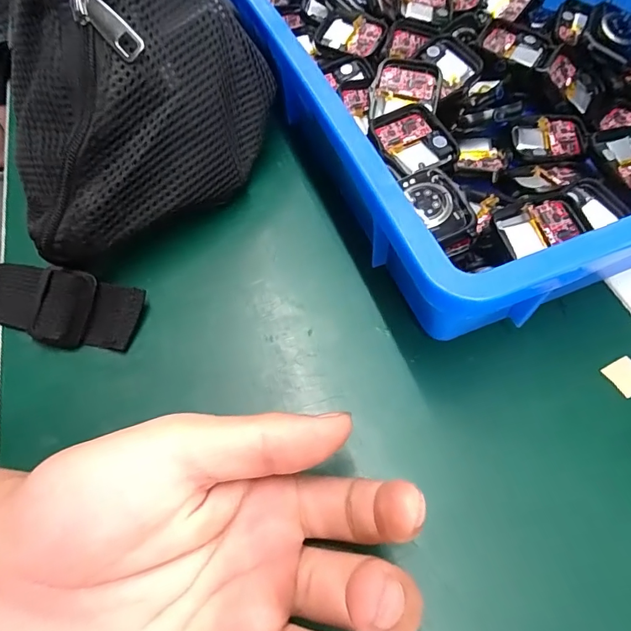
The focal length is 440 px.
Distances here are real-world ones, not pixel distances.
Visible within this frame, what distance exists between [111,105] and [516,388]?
0.745 ft

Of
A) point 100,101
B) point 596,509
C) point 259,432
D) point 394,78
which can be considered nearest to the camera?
point 259,432

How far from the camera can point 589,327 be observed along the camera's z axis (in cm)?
20.9

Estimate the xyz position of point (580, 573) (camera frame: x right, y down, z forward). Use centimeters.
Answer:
(9.8, 9.5, 16.2)

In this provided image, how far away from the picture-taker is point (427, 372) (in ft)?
0.668

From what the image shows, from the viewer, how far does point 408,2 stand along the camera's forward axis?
30.2cm

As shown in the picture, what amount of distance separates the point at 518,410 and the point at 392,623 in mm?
114

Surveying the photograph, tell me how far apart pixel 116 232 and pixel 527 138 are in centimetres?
23.9

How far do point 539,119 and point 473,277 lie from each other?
17.4 centimetres

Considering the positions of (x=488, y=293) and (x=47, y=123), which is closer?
(x=488, y=293)

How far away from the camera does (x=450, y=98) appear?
0.260m

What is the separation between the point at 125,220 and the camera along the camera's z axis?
0.734 ft

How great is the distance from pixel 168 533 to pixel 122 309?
0.124 m

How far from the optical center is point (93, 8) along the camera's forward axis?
20.0cm

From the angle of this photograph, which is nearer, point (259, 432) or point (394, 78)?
point (259, 432)

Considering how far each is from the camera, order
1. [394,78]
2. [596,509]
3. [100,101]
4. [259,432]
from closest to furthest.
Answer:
[259,432], [596,509], [100,101], [394,78]

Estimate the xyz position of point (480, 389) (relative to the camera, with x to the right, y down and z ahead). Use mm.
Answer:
(74, 33, 197)

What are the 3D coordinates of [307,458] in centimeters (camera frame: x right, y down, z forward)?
(-0.3, 4.9, 15.2)

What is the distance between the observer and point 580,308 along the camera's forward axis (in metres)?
0.214

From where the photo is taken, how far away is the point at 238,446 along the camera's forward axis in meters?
0.145

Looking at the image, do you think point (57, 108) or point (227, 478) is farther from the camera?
point (57, 108)

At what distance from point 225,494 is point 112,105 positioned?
0.594 feet

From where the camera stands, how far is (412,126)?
0.239 meters
